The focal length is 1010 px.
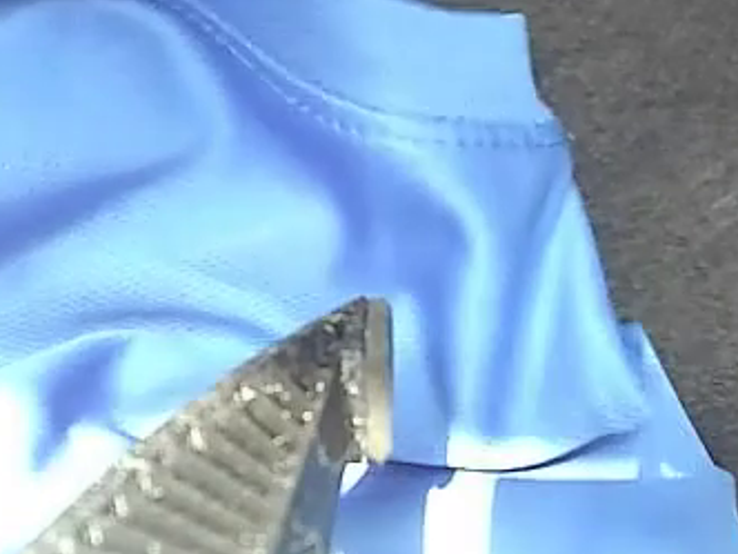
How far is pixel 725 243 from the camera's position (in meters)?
0.18

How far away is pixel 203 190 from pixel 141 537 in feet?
0.26

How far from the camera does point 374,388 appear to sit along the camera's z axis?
0.13 metres

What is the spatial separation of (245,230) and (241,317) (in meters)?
0.01

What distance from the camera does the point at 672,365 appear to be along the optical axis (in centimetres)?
18.5

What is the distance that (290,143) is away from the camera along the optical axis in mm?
162

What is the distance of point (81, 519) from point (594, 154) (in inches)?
4.54

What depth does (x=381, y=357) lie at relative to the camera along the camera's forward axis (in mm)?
128

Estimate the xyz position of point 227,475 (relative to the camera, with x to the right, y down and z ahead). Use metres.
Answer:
(-0.014, 0.019, 0.103)

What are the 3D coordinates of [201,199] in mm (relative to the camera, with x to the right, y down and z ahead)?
(-27, -13, 165)

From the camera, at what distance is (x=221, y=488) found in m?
0.10

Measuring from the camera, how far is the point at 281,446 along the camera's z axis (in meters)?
0.11

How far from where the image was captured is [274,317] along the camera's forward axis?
0.544 ft

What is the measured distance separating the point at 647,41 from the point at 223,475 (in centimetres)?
11.3

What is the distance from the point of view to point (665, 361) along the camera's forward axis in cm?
18.5

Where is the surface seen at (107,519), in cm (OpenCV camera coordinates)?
(-2.3, 2.2, 9.5)

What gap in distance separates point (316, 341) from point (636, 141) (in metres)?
0.08
